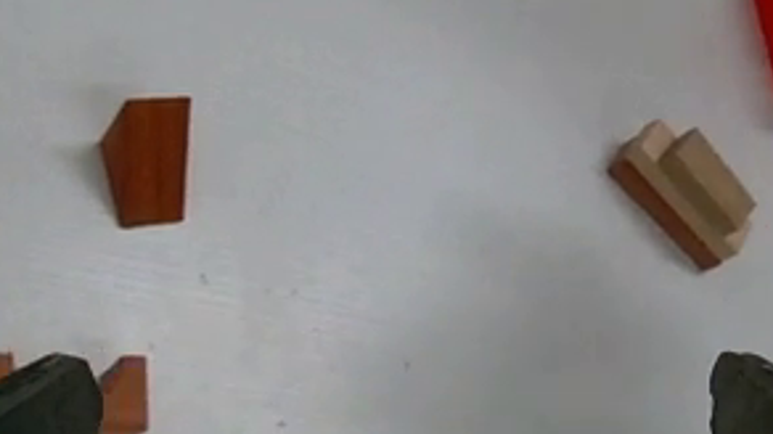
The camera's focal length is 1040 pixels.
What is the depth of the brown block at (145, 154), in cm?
46.1
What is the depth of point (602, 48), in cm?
64.5
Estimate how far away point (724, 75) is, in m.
0.704
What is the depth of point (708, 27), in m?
0.711
